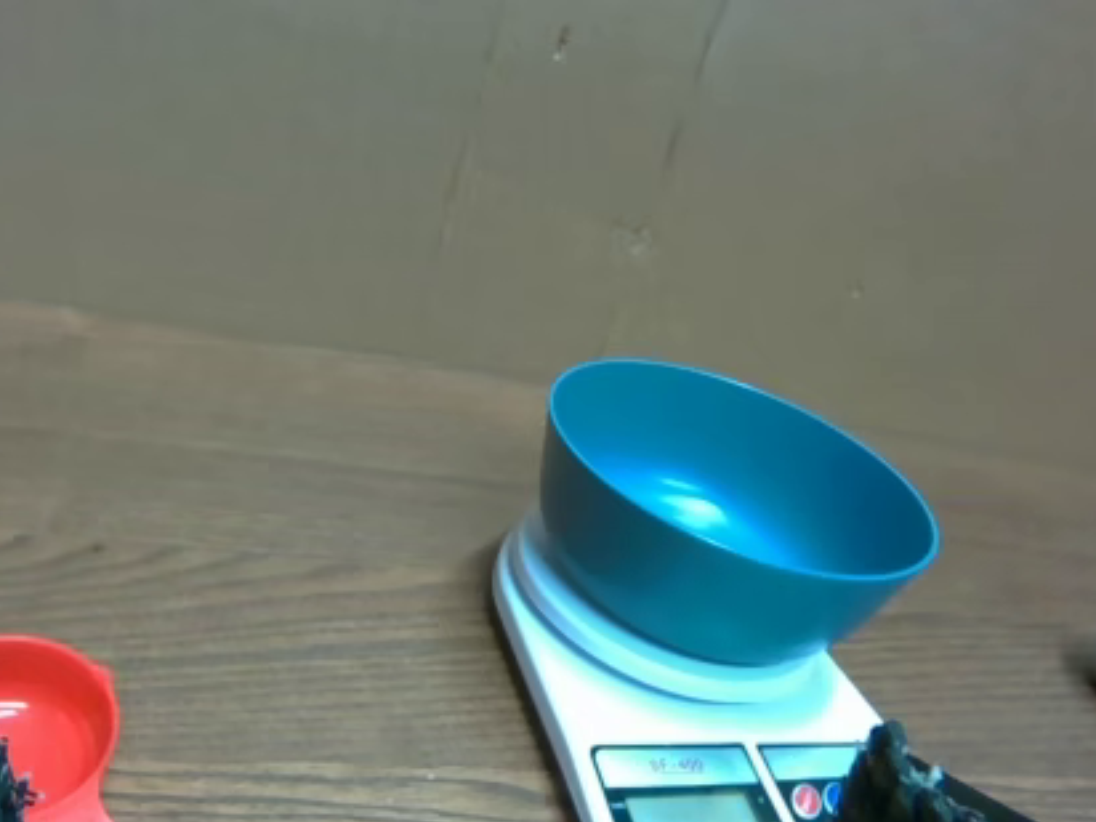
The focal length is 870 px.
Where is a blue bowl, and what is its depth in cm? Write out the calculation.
Location: (666, 536)
Opposite edges: (546, 452), (895, 591)
Size in the image = √((895 - 546)² + (591 - 452)²) = 376 px
Actual size ≈ 13.5 cm
Distance = focal length × actual size / size in the image = 870 × 13.5 / 376 = 31.2 cm
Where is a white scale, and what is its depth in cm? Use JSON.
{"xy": [700, 746], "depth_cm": 32.6}
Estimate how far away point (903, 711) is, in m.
0.414
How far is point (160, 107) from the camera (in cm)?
52.3
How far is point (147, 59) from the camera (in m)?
0.508
